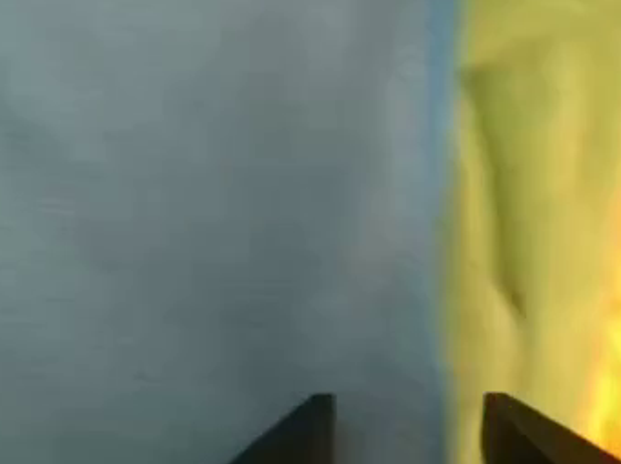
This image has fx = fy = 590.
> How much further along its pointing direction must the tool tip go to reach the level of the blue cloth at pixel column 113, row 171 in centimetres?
Something like 2.4 centimeters.
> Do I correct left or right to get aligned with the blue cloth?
Left, as far as I can tell.
